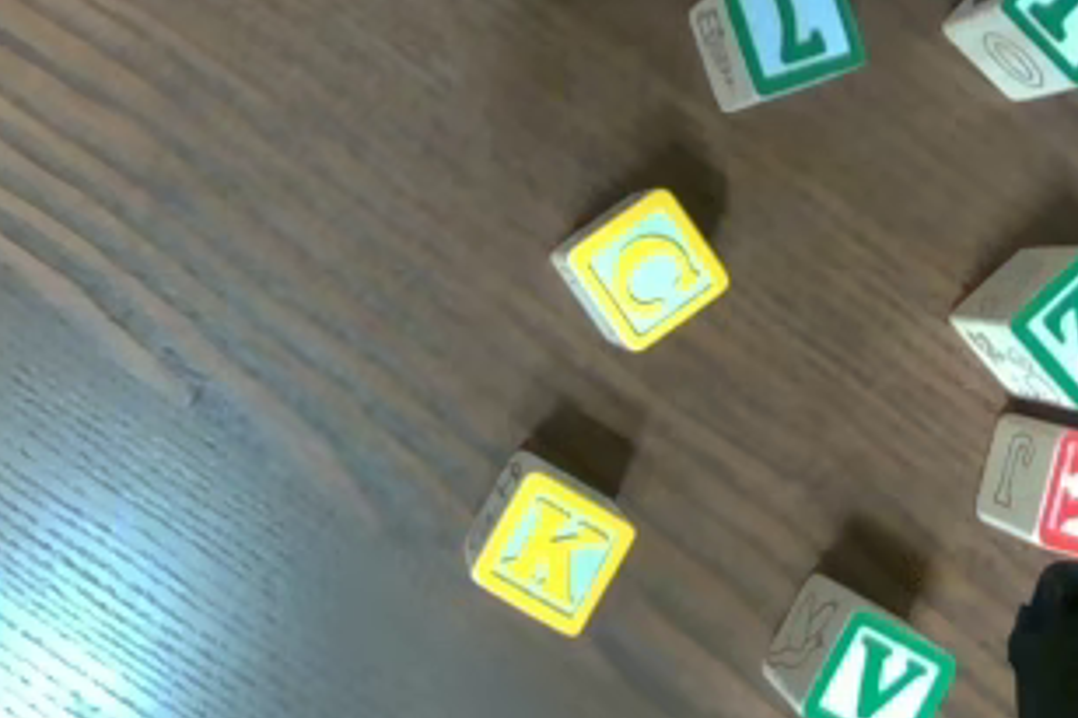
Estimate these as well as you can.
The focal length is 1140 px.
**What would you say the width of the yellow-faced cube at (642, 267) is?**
3cm.

